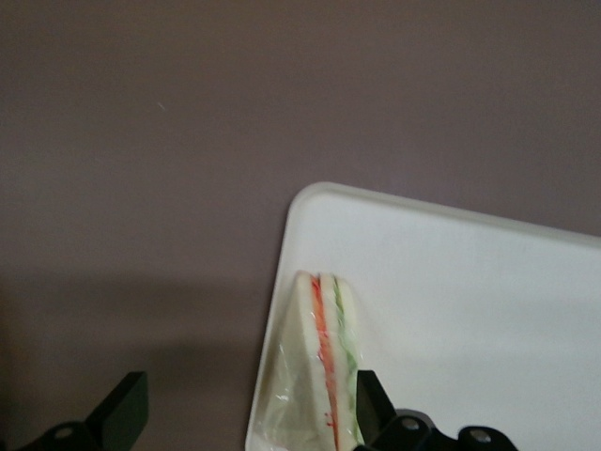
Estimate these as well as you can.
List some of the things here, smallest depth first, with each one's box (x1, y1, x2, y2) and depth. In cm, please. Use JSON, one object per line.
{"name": "wrapped sandwich", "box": [261, 272, 362, 451], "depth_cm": 28.0}
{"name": "white tray", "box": [246, 183, 601, 451], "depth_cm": 34.2}

